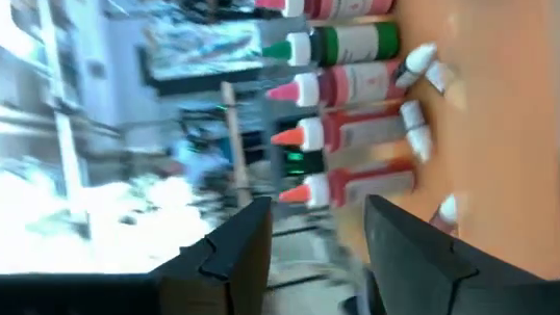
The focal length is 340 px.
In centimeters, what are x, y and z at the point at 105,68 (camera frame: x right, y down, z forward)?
(-154.7, -79.6, 301.5)

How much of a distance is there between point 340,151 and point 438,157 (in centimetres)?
7.8

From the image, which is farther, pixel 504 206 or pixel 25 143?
pixel 25 143

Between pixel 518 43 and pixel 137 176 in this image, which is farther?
pixel 137 176

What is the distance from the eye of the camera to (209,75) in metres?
3.044

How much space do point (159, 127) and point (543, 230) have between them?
122.53 inches

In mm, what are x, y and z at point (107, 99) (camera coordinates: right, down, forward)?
(-1526, -518, 3016)

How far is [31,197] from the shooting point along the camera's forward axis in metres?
2.674

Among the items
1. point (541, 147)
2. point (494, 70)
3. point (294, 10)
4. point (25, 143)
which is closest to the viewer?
point (541, 147)

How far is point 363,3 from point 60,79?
3.322m

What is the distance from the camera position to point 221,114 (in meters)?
3.068

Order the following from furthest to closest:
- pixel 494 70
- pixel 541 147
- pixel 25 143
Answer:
pixel 25 143
pixel 494 70
pixel 541 147

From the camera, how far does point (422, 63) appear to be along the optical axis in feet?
0.790

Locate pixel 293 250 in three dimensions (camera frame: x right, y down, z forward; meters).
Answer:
(0.130, 0.904, 3.300)

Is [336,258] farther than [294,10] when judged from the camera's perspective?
Yes

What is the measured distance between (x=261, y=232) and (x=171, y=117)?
314.3cm

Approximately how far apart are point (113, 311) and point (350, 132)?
254 mm

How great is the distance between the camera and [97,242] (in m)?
2.903

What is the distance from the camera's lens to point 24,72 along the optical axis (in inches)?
106.01

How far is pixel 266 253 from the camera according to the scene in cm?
9.3

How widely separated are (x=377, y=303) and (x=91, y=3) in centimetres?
346.1

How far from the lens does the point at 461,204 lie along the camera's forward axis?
0.242 m

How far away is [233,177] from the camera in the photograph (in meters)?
3.090
